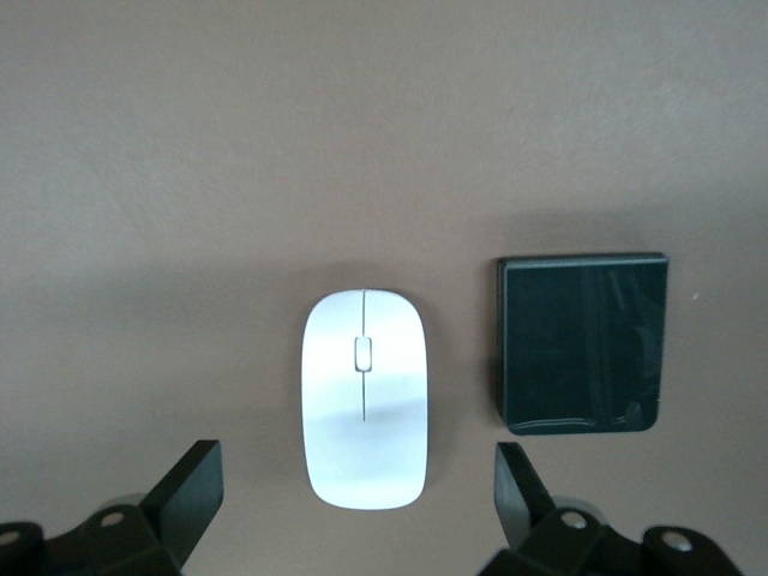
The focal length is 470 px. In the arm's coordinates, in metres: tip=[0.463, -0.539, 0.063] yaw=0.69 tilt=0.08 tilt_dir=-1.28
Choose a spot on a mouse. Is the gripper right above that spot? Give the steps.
Mouse: at (364, 399)
Where the gripper would land: (367, 416)
Gap right in the picture ≈ -0.001 m
Gap up in the picture ≈ 0.008 m
Picture right, in the arm's axes = (cos(yaw), sin(yaw)) = (cos(0.69), sin(0.69)) = (0.771, 0.637)
Picture up, in the arm's axes = (-sin(yaw), cos(yaw)) = (-0.637, 0.771)
Move = gap right × picture right + gap up × picture up = -0.001 × (0.771, 0.637) + 0.008 × (-0.637, 0.771) = (-0.006, 0.006) m
New position = tip + move = (0.463, -0.539) + (-0.006, 0.006) = (0.457, -0.533) m
Distance to move = √((-0.006)² + 0.006²) = 0.008 m
Lined up (within 0.02 m)? 0.008 < 0.02, so yes
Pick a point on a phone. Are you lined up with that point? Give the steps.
Phone: at (581, 357)
Where the gripper would land: (367, 416)
Gap right in the picture ≈ 0.099 m
Gap up in the picture ≈ 0.024 m
Picture right, in the arm's axes = (cos(yaw), sin(yaw)) = (cos(0.69), sin(0.69)) = (0.771, 0.637)
Picture up, in the arm's axes = (-sin(yaw), cos(yaw)) = (-0.637, 0.771)
Move = gap right × picture right + gap up × picture up = 0.099 × (0.771, 0.637) + 0.024 × (-0.637, 0.771) = (0.061, 0.082) m
New position = tip + move = (0.463, -0.539) + (0.061, 0.082) = (0.524, -0.457) m
Distance to move = √(0.061² + 0.082²) = 0.102 m
Lined up (within 0.02 m)? 0.102 ≥ 0.02, so no
